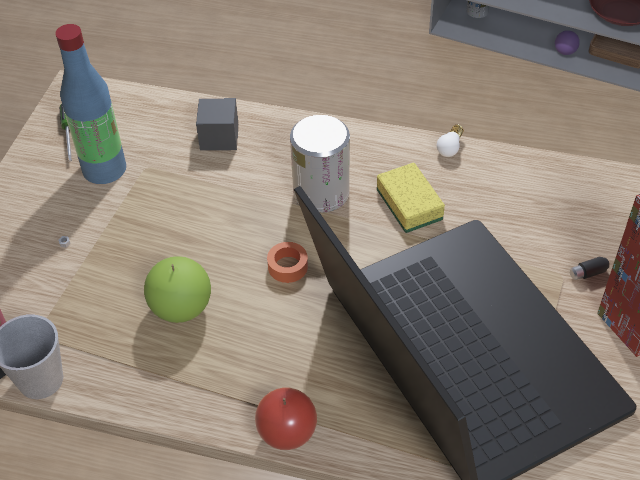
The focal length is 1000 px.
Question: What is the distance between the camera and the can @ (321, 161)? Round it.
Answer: 1.2 m

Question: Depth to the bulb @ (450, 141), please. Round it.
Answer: 1.3 m

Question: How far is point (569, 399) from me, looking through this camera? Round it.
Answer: 1.1 m

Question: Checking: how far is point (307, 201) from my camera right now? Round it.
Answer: 1.0 m

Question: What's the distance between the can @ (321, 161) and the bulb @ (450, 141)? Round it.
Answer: 0.2 m

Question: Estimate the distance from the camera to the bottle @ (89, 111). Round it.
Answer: 1.2 m

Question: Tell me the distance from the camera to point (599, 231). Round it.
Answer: 1.3 m

